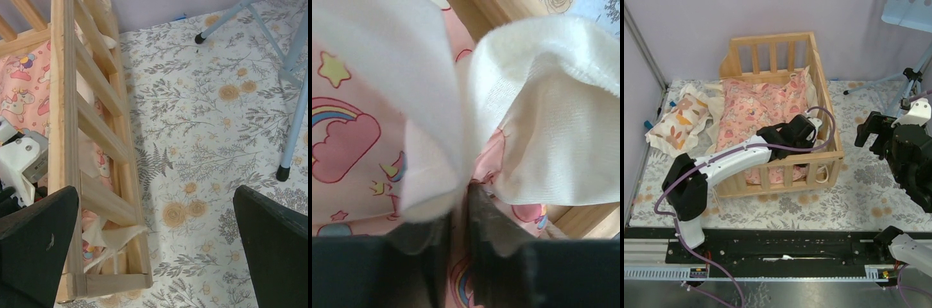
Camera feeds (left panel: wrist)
Which direction, left or right, aligns the end effector with the blue-grey tripod seen at (x=303, y=90)?
[A] left [B] right
B
What advance is still needed to bring the fingertips level with the blue-grey tripod seen at (x=303, y=90)?
[A] 122 mm [B] 244 mm
B
